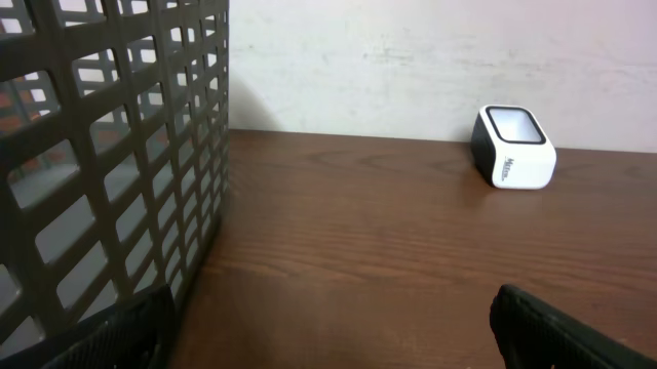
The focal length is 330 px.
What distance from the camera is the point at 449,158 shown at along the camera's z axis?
22.63 inches

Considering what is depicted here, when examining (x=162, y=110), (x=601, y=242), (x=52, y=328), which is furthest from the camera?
(x=601, y=242)

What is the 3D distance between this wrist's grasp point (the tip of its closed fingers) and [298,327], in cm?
20.8

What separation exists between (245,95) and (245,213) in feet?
0.942

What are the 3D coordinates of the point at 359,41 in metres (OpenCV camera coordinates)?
(0.050, -0.240, 0.557)

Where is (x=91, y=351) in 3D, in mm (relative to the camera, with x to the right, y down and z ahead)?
(-48, 34, 67)

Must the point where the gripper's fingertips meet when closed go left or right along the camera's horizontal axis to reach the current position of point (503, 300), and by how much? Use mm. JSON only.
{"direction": "right", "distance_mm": 48}

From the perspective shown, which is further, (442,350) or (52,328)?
(442,350)

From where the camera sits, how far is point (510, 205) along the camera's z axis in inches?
17.97

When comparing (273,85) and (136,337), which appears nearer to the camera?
(136,337)

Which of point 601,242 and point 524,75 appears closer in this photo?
point 601,242

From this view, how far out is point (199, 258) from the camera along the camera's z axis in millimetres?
305

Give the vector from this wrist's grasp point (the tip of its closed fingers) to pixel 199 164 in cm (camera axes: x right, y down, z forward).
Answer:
(-10.4, -5.0, 17.3)

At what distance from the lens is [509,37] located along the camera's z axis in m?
0.541

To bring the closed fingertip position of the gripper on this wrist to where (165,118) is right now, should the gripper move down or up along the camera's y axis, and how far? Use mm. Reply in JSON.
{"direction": "up", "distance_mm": 71}

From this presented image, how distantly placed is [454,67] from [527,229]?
0.304m

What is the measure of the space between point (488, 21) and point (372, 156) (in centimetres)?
28.5

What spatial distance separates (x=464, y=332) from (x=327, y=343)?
0.387 ft

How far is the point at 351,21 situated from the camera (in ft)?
1.777

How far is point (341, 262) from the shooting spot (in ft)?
1.147

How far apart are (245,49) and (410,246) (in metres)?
0.431

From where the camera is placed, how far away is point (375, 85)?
593mm

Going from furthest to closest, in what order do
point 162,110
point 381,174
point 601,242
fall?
point 381,174 > point 601,242 > point 162,110

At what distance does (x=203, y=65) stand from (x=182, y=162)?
0.075m

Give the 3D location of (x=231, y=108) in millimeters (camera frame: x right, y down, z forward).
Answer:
(-186, -144, 627)

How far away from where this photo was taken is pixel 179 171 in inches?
8.53

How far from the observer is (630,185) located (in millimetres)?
519
